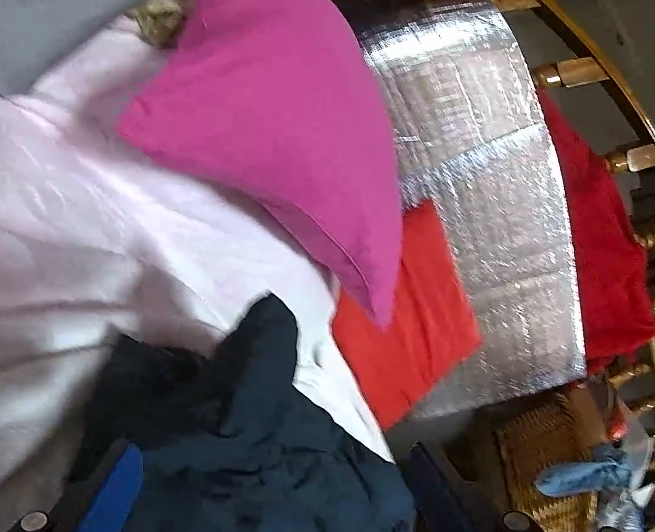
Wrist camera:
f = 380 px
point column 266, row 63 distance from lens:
8.6 inches.
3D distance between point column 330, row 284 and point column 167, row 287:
9.3 inches.
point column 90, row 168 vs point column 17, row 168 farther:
Point column 90, row 168.
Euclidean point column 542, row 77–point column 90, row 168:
36.3 inches.
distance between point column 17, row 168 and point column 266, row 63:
6.8 inches.
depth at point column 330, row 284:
19.1 inches.
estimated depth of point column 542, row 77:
28.0 inches.
